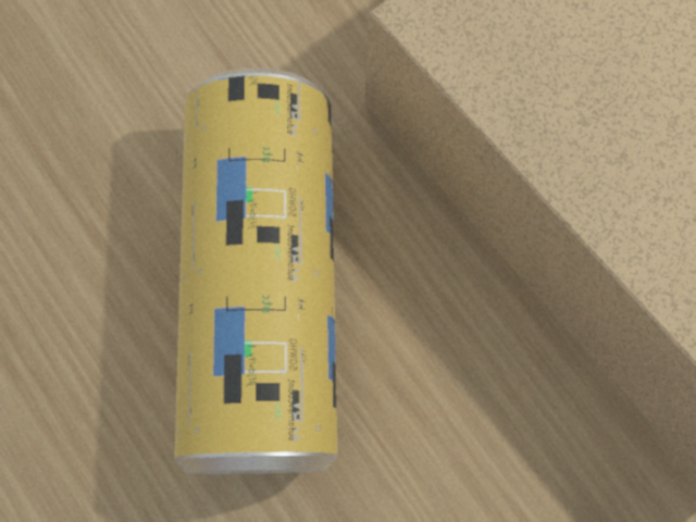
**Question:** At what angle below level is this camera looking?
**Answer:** 75°.

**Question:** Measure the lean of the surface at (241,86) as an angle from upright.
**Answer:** 83°.

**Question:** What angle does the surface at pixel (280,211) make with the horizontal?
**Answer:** 20°.

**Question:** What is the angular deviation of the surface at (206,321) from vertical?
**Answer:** 58°.

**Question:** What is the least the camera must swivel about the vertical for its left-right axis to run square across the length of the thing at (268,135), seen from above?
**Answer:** 1°.

